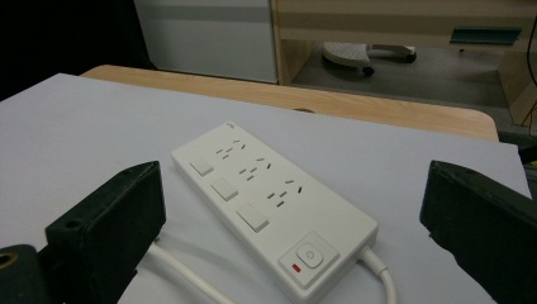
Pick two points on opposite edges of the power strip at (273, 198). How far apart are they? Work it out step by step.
True size ≈ 8.7 cm
Endpoints: (236, 235), (302, 170)
Size in pixels = √((302 − 236)² + (235 − 170)²) = 93 px
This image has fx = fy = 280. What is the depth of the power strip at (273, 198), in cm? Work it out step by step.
Distance from the camera = focal length × true size / size in pixels = 280 × 8.7 / 93 = 26.2 cm
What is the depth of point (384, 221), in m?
0.243
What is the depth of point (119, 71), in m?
0.625
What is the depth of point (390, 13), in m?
1.188
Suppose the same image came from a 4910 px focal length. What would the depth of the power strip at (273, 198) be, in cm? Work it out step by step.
Distance from the camera = focal length × true size / size in pixels = 4910 × 8.7 / 93 = 459.3 cm
